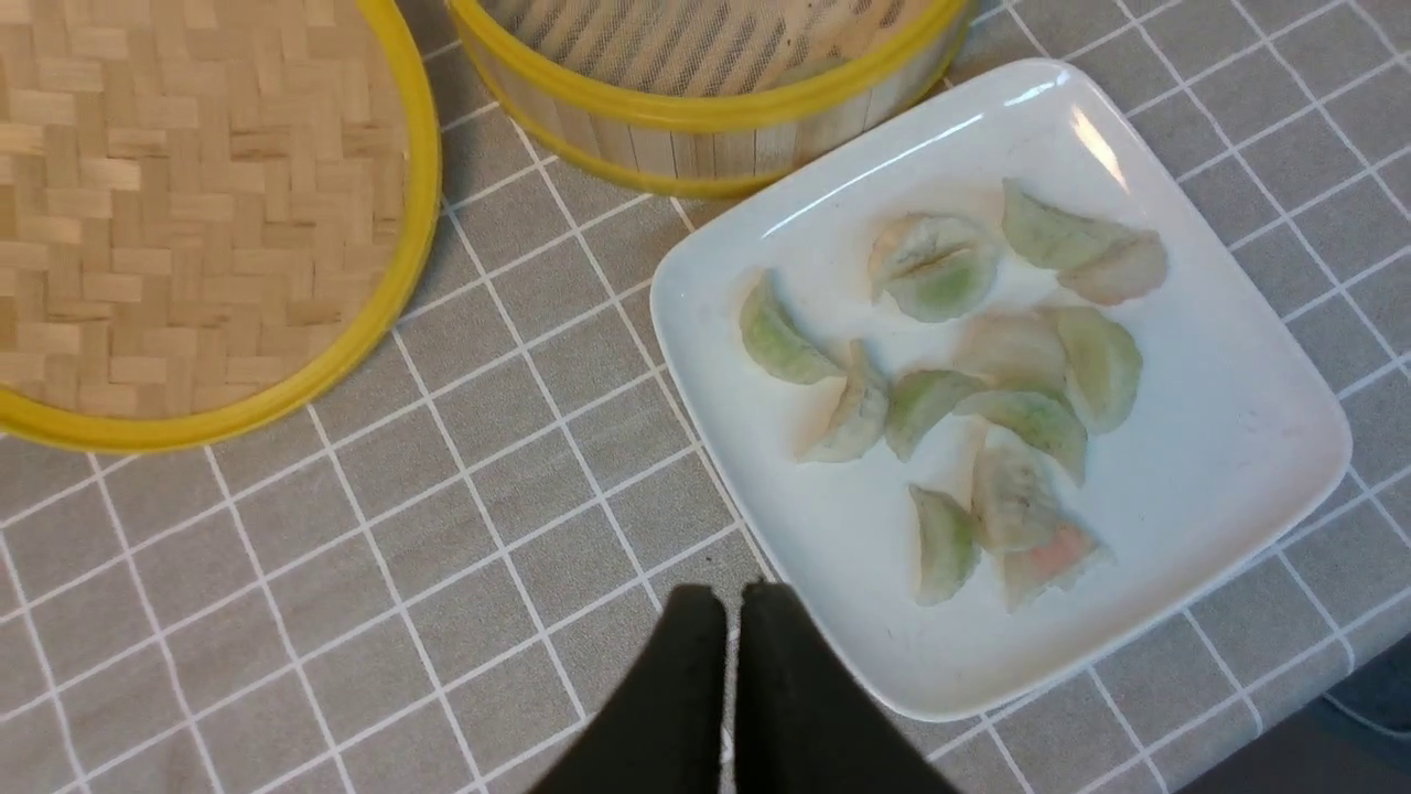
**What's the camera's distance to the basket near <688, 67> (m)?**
0.452 meters

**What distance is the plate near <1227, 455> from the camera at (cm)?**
41.8 centimeters

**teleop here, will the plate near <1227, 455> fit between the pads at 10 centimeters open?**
no

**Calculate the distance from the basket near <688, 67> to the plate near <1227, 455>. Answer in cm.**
28.7 centimeters

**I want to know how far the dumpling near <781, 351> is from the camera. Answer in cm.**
41.9 centimeters

